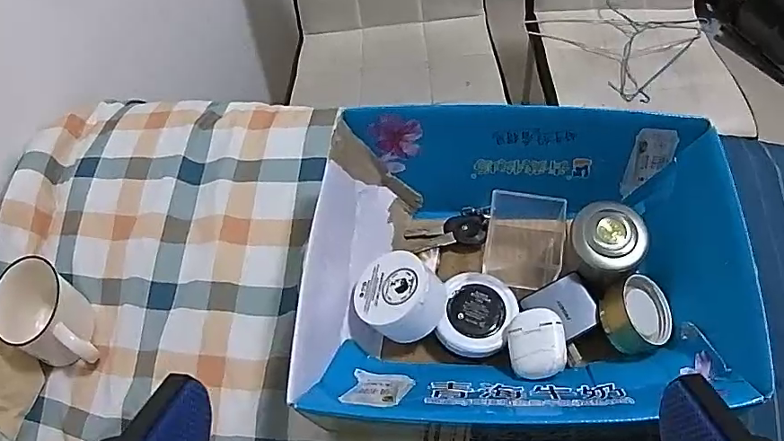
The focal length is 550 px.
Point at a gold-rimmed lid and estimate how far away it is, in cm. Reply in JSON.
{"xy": [636, 313], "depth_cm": 41.2}
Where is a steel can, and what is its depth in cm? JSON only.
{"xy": [609, 240], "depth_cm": 43.3}
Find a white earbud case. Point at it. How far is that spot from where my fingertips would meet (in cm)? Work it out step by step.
Where the fingertips would meet: pixel (432, 360), depth ≈ 13.1 cm
White earbud case: pixel (537, 343), depth ≈ 40.0 cm
Ahead = object depth - fingertip depth = 40.0 - 13.1 = 26.9 cm
Right of the fingertips ≈ 7.8 cm
Down from the fingertips ≈ 6.0 cm
Distance = sqrt(ahead^2 + right^2 + down^2) = sqrt(26.9^2 + 7.8^2 + 6.0^2) = 28.6 cm
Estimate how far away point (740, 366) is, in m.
0.346
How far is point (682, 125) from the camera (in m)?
0.432
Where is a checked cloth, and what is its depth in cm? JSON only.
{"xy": [178, 217], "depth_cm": 52.2}
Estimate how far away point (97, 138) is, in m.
0.573
